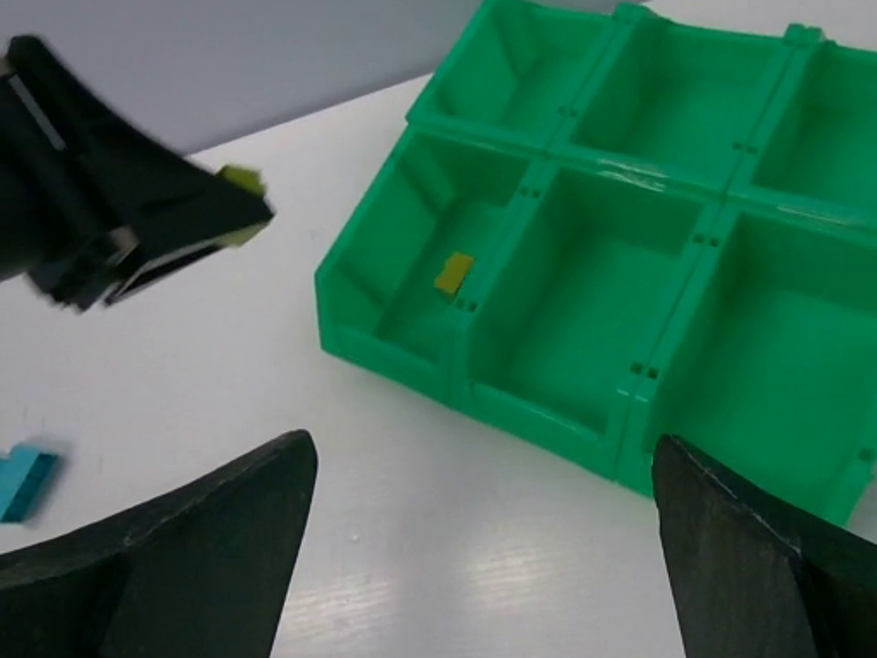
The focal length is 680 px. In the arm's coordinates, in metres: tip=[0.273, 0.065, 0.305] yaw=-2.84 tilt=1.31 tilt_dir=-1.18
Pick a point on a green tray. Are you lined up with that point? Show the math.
Green tray: at (703, 219)
Spot straight below the gripper: (654, 592)
Error right in the image ≈ 0.055 m
Error up in the image ≈ 0.202 m
Image right, in the arm's axes = (cos(yaw), sin(yaw)) = (cos(-2.84), sin(-2.84)) = (-0.955, -0.297)
Image up, in the arm's axes = (-sin(yaw), cos(yaw)) = (0.297, -0.955)
Move = error right × image right + error up × image up = 0.055 × (-0.955, -0.297) + 0.202 × (0.297, -0.955) = (0.007, -0.209) m
New position = tip + move = (0.273, 0.065) + (0.007, -0.209) = (0.280, -0.144) m
Length of the move = √(0.007² + (-0.209)²) = 0.209 m
Lined up (within 0.02 m)? 0.209 ≥ 0.02, so no
